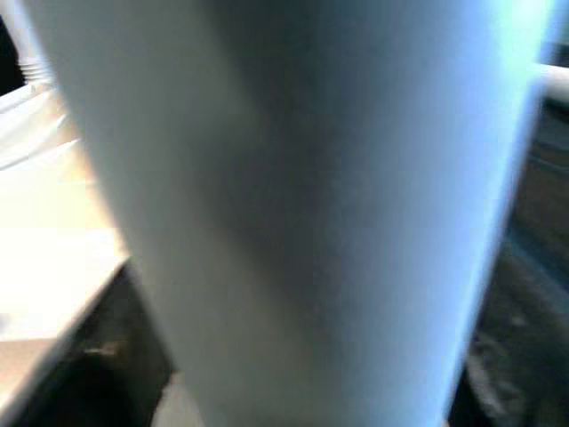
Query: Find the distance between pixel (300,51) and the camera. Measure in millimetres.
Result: About 40 mm.
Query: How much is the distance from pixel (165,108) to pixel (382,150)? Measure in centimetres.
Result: I get 2.8 cm.
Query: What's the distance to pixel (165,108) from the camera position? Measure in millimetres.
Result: Estimated at 46 mm.
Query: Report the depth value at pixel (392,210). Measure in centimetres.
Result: Somewhere near 4.9 cm.
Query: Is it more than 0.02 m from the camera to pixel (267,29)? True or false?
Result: true
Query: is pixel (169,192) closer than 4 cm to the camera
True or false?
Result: false
